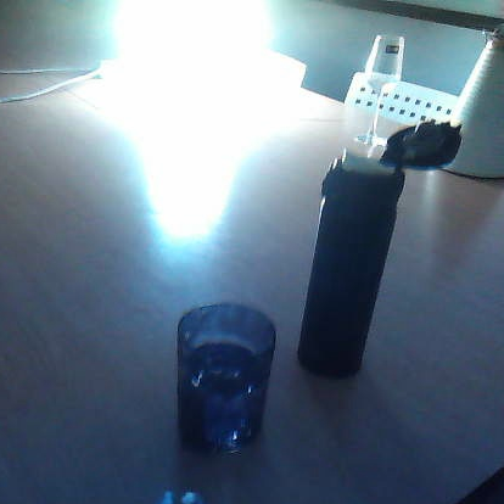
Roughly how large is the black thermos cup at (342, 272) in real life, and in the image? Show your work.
True size ≈ 21.2 cm
Edges: (319, 374), (368, 159)
Size in the image = sqrt((368 - 319)^2 + (374 - 159)^2) = 221 px
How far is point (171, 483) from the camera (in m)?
0.42
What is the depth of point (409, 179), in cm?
109.1
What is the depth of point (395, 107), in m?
1.55
